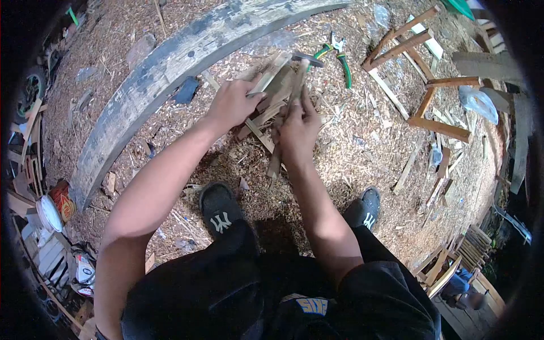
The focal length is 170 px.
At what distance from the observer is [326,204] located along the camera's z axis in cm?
29.7

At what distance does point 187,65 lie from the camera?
0.899 ft

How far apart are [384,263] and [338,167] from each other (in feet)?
0.929

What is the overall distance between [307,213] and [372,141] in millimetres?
307

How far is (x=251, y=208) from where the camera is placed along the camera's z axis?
0.488 meters

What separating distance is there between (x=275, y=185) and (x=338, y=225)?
21.6cm

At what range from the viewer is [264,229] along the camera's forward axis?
0.512m

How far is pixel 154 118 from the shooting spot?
0.353 meters

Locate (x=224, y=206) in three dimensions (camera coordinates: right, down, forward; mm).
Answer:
(-136, 84, 457)

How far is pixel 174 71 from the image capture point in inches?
10.71

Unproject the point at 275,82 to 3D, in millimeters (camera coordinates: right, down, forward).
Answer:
(2, -206, 346)

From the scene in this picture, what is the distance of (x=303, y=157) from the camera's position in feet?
0.927

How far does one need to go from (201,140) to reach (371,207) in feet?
1.664

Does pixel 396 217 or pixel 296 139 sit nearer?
pixel 296 139

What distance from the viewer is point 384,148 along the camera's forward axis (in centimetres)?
45.3

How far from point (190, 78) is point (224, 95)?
5.06 inches

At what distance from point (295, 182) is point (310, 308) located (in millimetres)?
213

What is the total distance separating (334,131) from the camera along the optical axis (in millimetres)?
420

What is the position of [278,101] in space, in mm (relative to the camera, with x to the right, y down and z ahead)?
(9, -166, 366)
